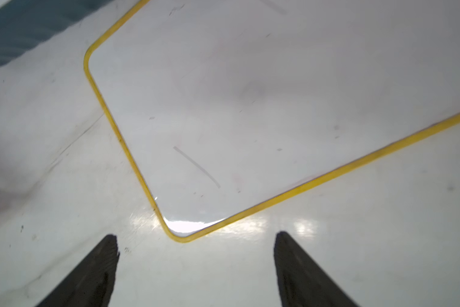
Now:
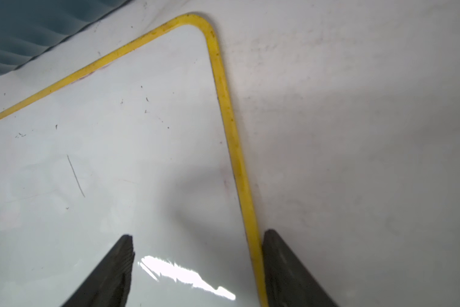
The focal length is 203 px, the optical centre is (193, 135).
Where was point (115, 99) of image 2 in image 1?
[119, 67]
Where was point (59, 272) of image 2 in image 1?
[95, 185]
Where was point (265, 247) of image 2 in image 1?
on the gripper
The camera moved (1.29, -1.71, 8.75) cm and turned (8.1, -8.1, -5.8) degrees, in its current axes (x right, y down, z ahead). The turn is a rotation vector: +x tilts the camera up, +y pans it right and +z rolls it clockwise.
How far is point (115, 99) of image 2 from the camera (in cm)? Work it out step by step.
Same point in image 1: (119, 67)
Lens distortion: small, but non-square pixels can throw off triangulation
Estimated depth: about 13.8 cm
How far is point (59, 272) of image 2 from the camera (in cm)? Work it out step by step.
Same point in image 1: (95, 185)
Lens distortion: small, but non-square pixels can throw off triangulation
Estimated depth: about 14.9 cm
